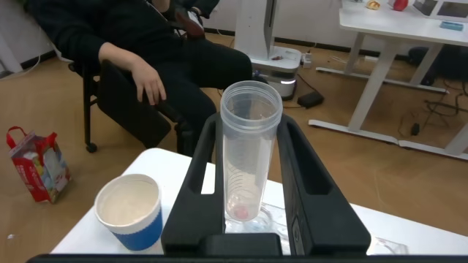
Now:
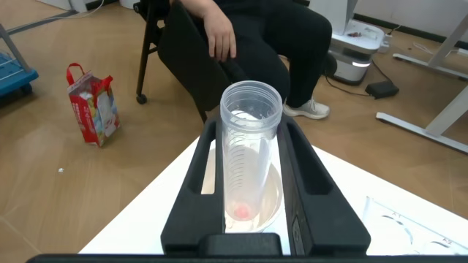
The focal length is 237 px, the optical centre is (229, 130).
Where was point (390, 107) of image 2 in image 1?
[319, 114]
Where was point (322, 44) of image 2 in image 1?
[244, 75]
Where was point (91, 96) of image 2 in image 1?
[36, 155]
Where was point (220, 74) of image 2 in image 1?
[157, 115]
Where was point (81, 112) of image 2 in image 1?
[27, 173]
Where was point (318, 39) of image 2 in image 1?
[240, 72]
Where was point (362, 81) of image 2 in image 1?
[293, 95]
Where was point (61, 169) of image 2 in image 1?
[10, 236]
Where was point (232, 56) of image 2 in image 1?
[163, 99]
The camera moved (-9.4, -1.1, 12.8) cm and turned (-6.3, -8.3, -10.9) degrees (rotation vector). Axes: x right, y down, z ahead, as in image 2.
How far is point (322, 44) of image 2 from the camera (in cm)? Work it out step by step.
In image 1: (244, 75)
Lens distortion: small
Corrected for the turn = (244, 75) rotated by (6.3, 8.3, 10.9) degrees = (293, 53)
Shift in x = 293 - 322 = -29 px
Pixels from centre = 293 - 229 = 64 px
Depth = (focal length * move right - pixels from centre * move ahead) / shift = (237 * (-9.4) - 64 * 12.8) / (-29) = (-2227.8 - 819.2) / (-29) = -3047 / (-29) = 105.1 cm
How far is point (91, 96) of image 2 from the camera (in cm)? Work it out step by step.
In image 1: (36, 155)
Lens distortion: small
Corrected for the turn = (36, 155) rotated by (6.3, 8.3, 10.9) degrees = (88, 97)
Shift in x = 88 - 91 = -3 px, too small to triangulate
Estimated depth ~ 99.1 cm
